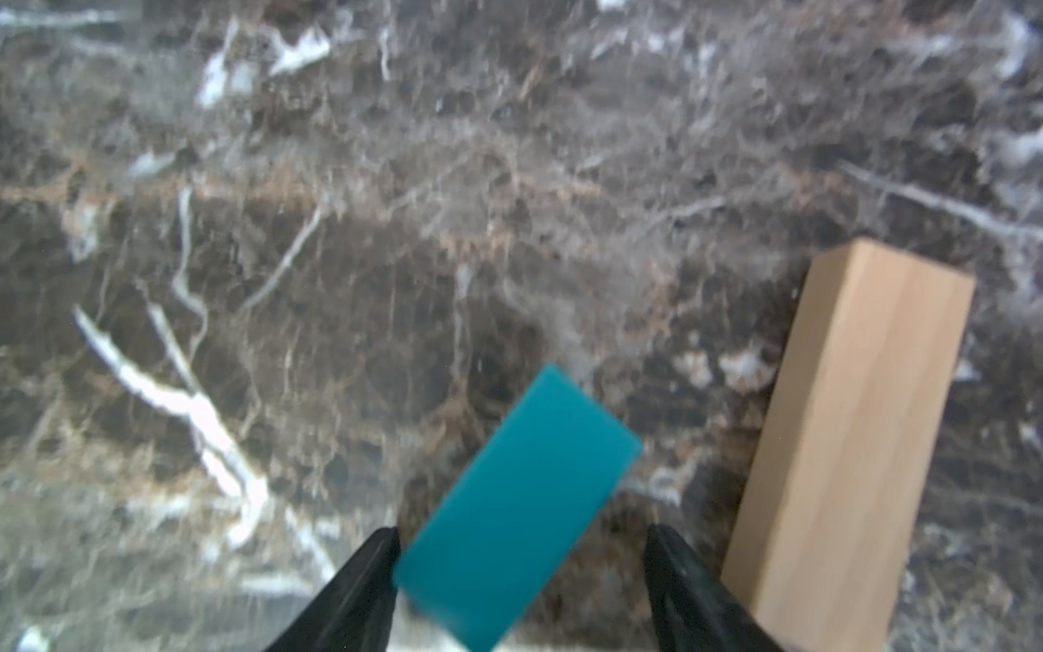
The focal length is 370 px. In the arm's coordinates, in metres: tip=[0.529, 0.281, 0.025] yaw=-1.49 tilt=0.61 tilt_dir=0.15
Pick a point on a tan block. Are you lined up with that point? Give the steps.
Tan block: at (847, 440)
Spot straight below the gripper: (519, 538)
Gap right in the picture ≈ 0.077 m
Gap up in the picture ≈ 0.027 m
Picture right, in the arm's axes = (cos(yaw), sin(yaw)) = (cos(-1.49), sin(-1.49)) = (0.081, -0.997)
Picture up, in the arm's axes = (-sin(yaw), cos(yaw)) = (0.997, 0.081)
Move = gap right * picture right + gap up * picture up = 0.077 * (0.081, -0.997) + 0.027 * (0.997, 0.081) = (0.033, -0.075) m
New position = tip + move = (0.529, 0.281) + (0.033, -0.075) = (0.562, 0.206) m
Length of the move = sqrt(0.033^2 + (-0.075)^2) = 0.082 m
Lined up (within 0.02 m)? 0.082 >= 0.02, so no
